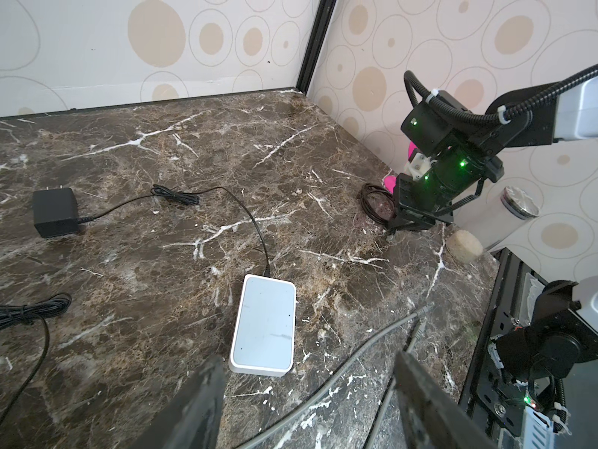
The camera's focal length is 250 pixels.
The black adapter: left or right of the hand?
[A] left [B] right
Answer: [A]
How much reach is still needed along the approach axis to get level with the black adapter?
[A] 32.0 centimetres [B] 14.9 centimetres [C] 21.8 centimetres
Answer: [C]
